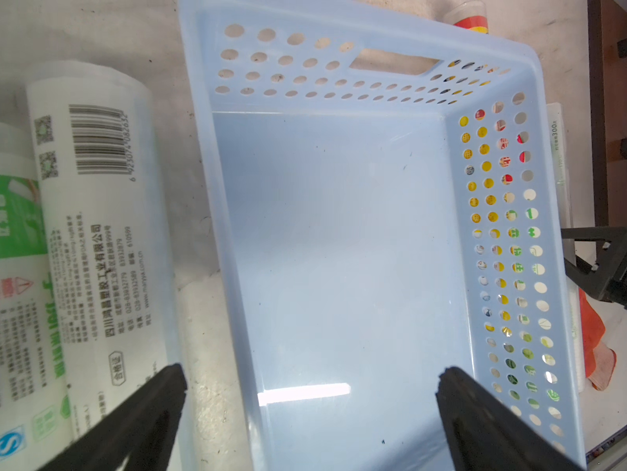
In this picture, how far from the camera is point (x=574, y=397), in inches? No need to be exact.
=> Maybe 8 in.
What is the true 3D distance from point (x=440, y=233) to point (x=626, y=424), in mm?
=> Around 562 mm.
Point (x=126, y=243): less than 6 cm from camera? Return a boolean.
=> False
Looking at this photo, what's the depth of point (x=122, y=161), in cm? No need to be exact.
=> Its depth is about 12 cm.
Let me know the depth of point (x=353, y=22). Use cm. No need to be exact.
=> The depth is 13 cm.
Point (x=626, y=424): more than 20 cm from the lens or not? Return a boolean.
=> True
